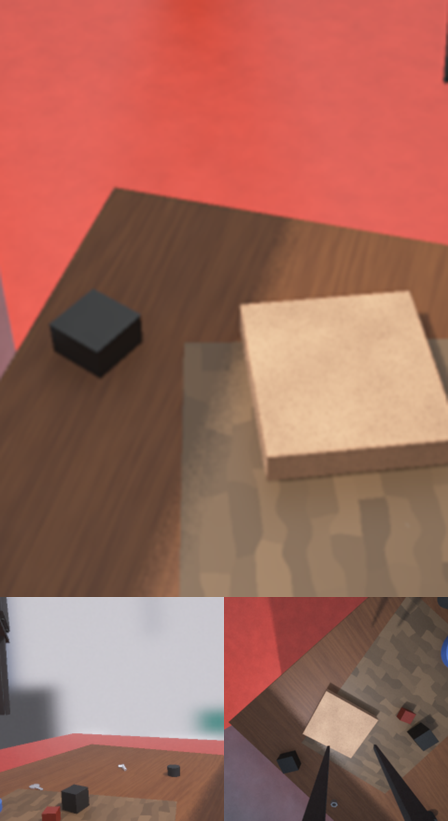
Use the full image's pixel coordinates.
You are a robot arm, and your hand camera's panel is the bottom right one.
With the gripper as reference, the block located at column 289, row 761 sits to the left.
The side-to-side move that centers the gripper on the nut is 2 centimetres left.
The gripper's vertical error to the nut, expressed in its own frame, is 33 centimetres down.
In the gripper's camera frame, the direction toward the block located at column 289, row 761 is down.
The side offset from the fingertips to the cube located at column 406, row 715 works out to 15 centimetres right.
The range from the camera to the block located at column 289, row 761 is 38 centimetres.
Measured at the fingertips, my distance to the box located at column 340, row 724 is 20 centimetres.
